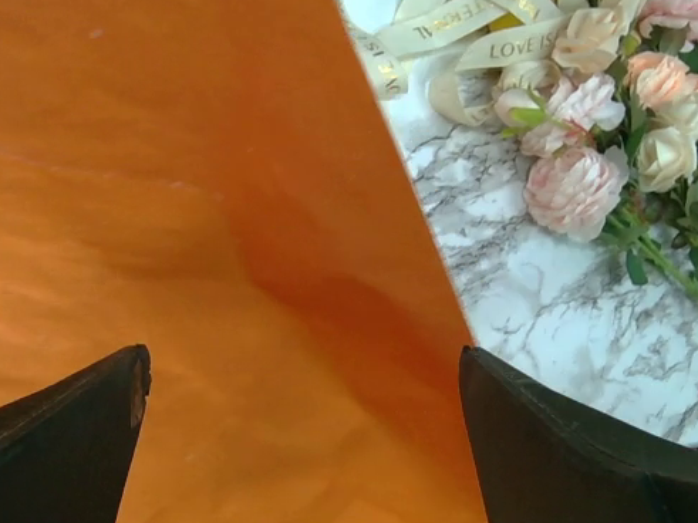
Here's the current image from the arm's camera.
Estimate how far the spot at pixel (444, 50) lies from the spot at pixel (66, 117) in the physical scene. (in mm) 262 mm
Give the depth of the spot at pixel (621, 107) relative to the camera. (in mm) 414 mm
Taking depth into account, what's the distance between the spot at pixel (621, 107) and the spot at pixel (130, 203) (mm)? 346 mm
